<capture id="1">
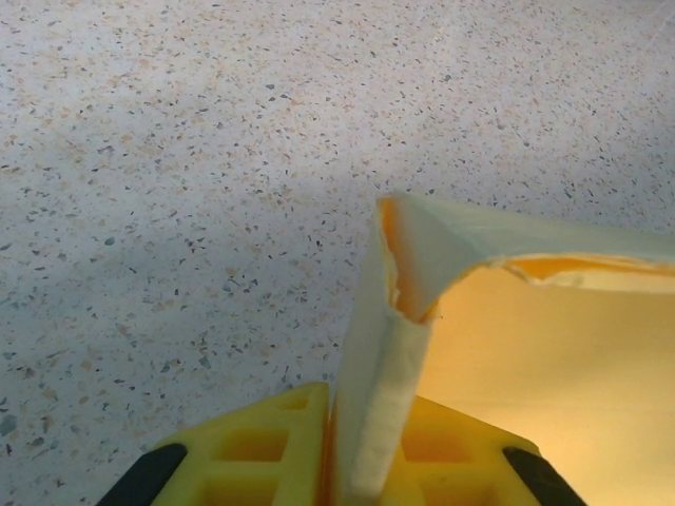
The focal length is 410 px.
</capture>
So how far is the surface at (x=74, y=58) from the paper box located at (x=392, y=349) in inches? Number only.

8.4

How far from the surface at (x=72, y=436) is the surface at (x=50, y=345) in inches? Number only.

1.2

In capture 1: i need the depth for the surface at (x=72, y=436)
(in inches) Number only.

4.6

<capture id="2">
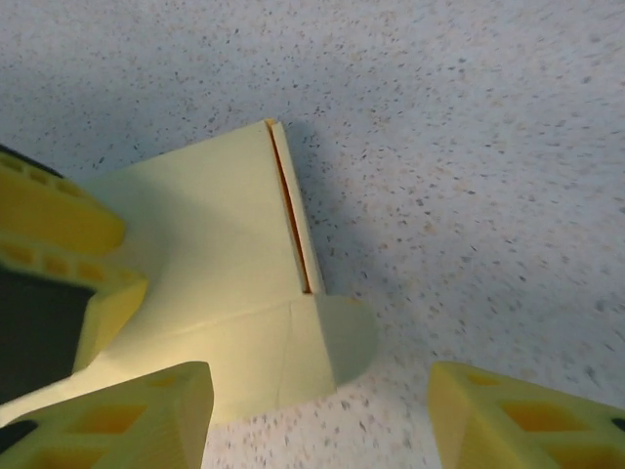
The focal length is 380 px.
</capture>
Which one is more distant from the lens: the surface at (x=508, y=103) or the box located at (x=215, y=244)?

surface at (x=508, y=103)

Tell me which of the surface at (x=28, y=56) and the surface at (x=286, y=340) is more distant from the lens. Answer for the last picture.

surface at (x=28, y=56)

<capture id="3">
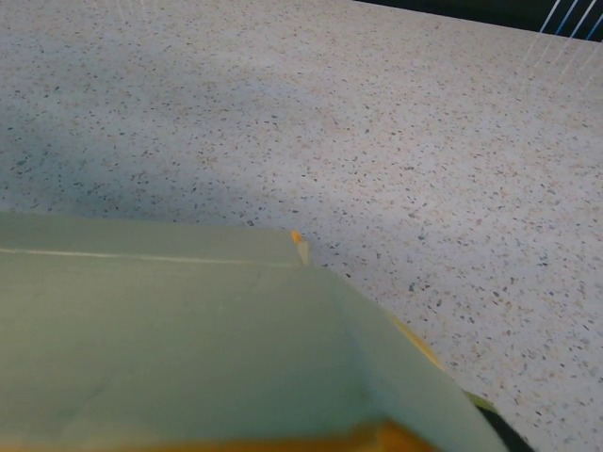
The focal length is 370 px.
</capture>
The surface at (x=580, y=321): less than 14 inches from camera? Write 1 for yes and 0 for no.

1

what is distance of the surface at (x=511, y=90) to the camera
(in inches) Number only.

13.4

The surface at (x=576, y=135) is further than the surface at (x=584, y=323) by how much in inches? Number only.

4.3

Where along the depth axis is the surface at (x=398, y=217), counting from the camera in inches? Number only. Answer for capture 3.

9.1

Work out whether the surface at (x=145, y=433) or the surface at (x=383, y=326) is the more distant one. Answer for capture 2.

surface at (x=383, y=326)

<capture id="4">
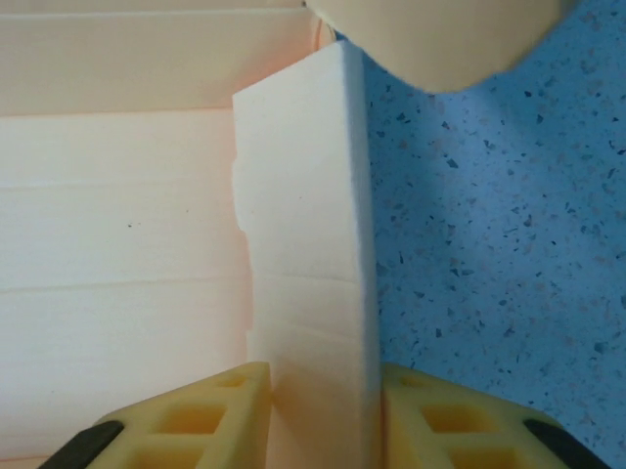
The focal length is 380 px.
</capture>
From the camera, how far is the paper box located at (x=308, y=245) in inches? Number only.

3.3

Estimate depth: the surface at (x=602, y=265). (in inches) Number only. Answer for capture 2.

7.3

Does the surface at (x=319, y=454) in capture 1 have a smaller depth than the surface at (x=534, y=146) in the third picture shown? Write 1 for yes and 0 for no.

1

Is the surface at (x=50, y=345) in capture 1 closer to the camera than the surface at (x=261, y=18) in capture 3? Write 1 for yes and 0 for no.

1

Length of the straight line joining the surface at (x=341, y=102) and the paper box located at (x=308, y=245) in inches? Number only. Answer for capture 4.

1.2

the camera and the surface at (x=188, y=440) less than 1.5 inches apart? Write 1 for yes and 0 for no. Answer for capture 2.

0

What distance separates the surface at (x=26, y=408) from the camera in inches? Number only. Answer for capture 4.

4.4

